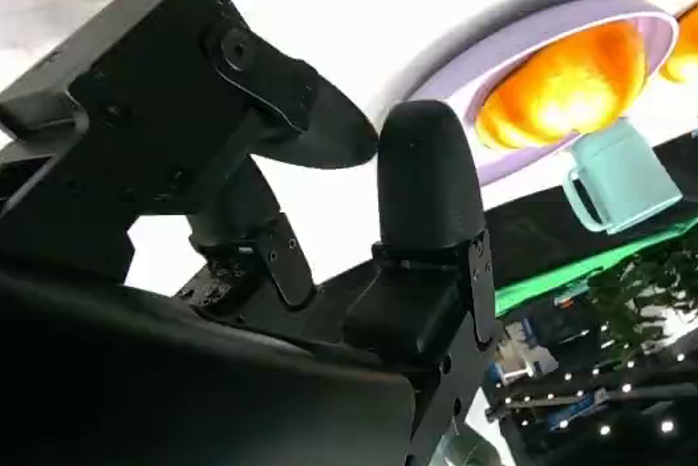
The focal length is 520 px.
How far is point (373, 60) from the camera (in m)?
0.225
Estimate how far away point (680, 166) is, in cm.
105.9
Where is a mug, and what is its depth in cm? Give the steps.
Location: (628, 185)
Endpoints: (569, 203), (655, 155)
Apparent span = √((655 − 569)² + (203 − 155)²) = 98 px
Real span ≈ 9.6 cm
Distance = focal length × real span / apparent span = 520 × 9.6 / 98 = 50.9 cm
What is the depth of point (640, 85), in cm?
28.5
